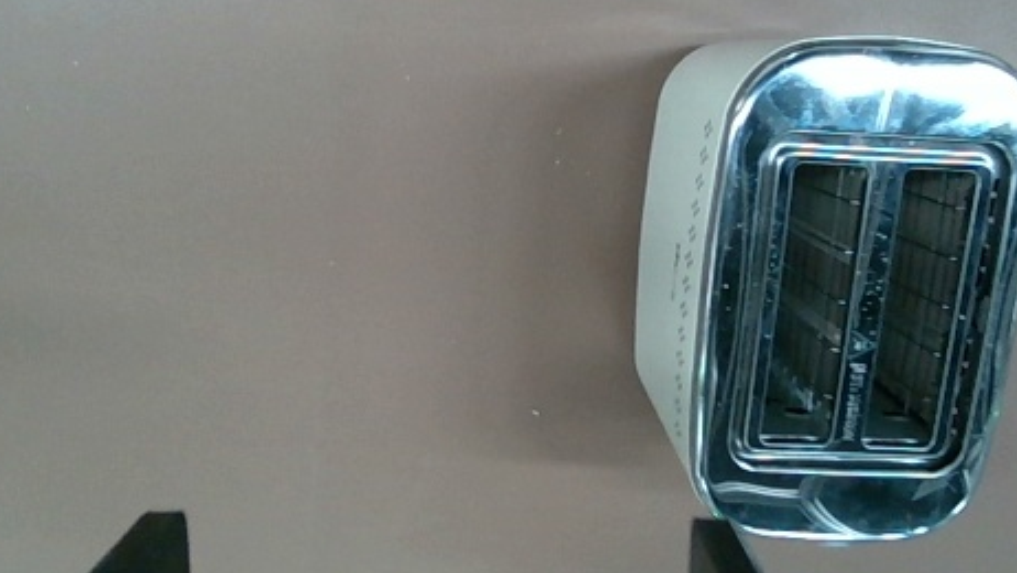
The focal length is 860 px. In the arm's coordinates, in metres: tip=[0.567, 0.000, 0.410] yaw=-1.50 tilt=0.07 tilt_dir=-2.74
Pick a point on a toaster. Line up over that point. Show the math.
Toaster: pixel (850, 292)
Where the gripper would land: (467, 206)
Gap right in the image ≈ 0.184 m
Gap up in the image ≈ -0.017 m
Image right, in the arm's axes = (cos(yaw), sin(yaw)) = (cos(-1.50), sin(-1.50)) = (0.071, -0.997)
Image up, in the arm's axes = (-sin(yaw), cos(yaw)) = (0.997, 0.071)
Move = gap right × image right + gap up × image up = 0.184 × (0.071, -0.997) + (-0.017) × (0.997, 0.071) = (-0.004, -0.185) m
Goal = tip + move = (0.567, 0.000) + (-0.004, -0.185) = (0.563, -0.185) m
Length of the move = √((-0.004)² + (-0.185)²) = 0.185 m
Already lined up (within 0.02 m)? 0.185 ≥ 0.02, so no
